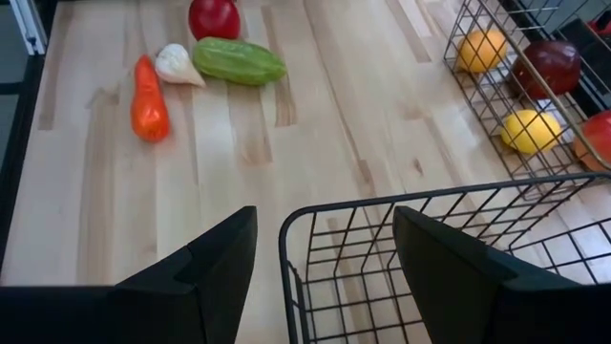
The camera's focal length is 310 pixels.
The camera sees the spot at pixel (286, 277) at a depth of 19 cm.
The camera sees the spot at pixel (326, 289) at a depth of 31 cm.
The camera sees the spot at pixel (102, 53) at a depth of 43 cm.
The camera sees the spot at pixel (424, 118) at a depth of 41 cm.
The camera sees the spot at pixel (266, 74) at a depth of 39 cm.
